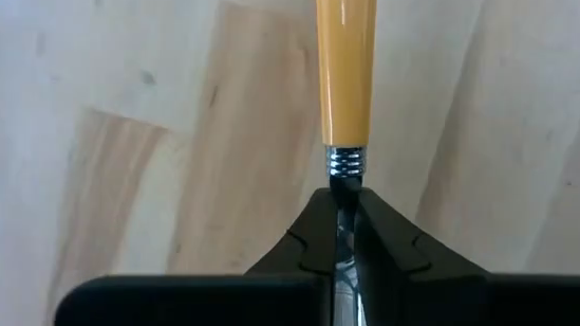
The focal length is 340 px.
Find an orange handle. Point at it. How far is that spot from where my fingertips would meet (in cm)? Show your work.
Where the fingertips would meet: pixel (344, 201), depth: about 11.0 cm
Orange handle: pixel (347, 44), depth: about 9.1 cm
Ahead = object depth - fingertip depth = 9.1 - 11.0 = -1.9 cm
Right of the fingertips: about -0.1 cm
Down from the fingertips: about -4.5 cm
Total distance = sqrt(ahead^2 + right^2 + down^2) = sqrt((-1.9)^2 + (-0.1)^2 + (-4.5)^2) = 4.9 cm
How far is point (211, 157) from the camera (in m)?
0.13
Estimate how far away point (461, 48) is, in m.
0.12
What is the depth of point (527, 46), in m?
0.12
